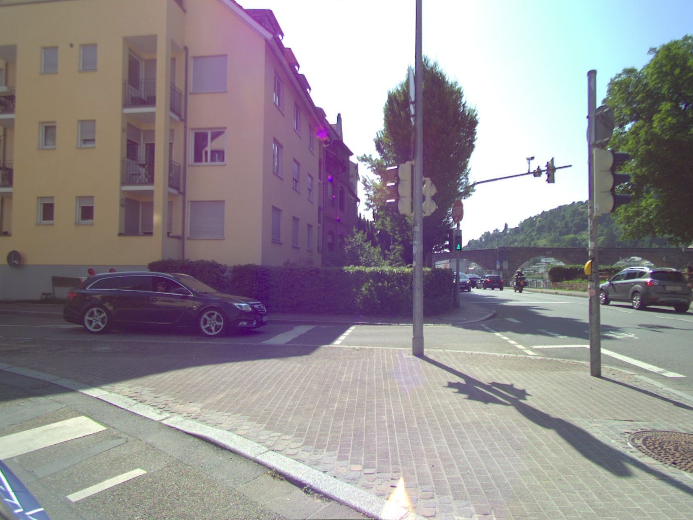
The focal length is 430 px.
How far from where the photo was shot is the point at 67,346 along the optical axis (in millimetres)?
7689

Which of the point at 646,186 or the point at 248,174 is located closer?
the point at 248,174

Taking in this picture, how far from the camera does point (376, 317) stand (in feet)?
46.8

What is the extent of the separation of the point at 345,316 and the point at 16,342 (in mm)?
8876

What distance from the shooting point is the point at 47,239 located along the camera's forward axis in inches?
629

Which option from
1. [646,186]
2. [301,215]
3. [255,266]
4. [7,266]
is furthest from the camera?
[646,186]

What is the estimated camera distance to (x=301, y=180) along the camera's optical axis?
22593 mm

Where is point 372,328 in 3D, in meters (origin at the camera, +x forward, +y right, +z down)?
(12.10, 0.74, 1.87)

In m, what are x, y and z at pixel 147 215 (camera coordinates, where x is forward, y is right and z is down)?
(16.97, -7.84, -1.70)

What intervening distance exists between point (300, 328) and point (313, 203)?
47.7ft

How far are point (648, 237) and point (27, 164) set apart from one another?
3815cm

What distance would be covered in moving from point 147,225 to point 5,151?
23.3 ft

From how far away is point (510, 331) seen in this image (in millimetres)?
10958

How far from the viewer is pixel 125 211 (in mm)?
16200

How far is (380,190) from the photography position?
23021 millimetres

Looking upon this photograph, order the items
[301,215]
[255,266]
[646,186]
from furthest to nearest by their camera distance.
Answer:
[646,186] → [301,215] → [255,266]

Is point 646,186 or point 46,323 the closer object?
point 46,323

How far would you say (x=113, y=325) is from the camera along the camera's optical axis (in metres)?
9.86

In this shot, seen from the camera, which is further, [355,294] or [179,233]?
[179,233]

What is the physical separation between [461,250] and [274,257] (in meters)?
7.50

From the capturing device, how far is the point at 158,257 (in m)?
15.4

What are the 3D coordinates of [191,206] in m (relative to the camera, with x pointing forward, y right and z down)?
(16.71, -6.01, -2.00)

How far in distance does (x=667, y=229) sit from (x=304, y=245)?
23817mm
